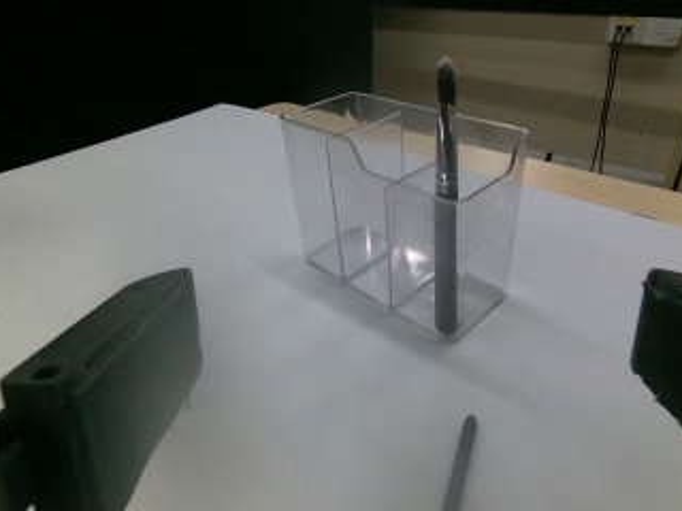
> Which of these two is further from the camera: the point at <256, 190>, the point at <369, 307>? Use a full sentence.
Of the point at <256, 190> and the point at <369, 307>, the more distant from the viewpoint is the point at <256, 190>.
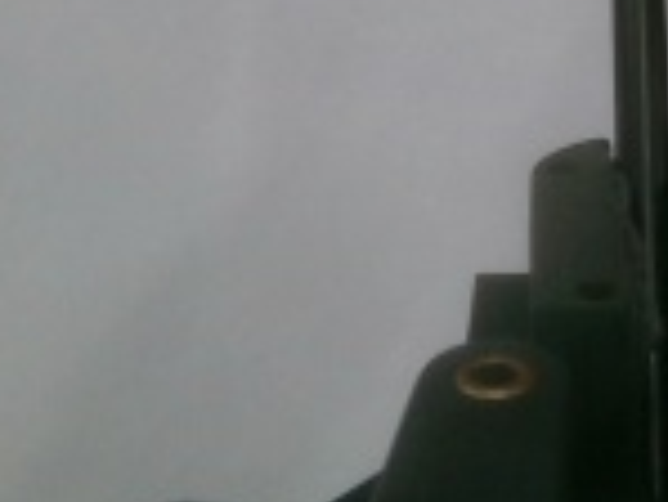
> Which of these two is further from the camera: the point at <374, 177>, the point at <576, 315>? Use a full sentence.
Of the point at <374, 177> and the point at <576, 315>, the more distant from the viewpoint is the point at <374, 177>.
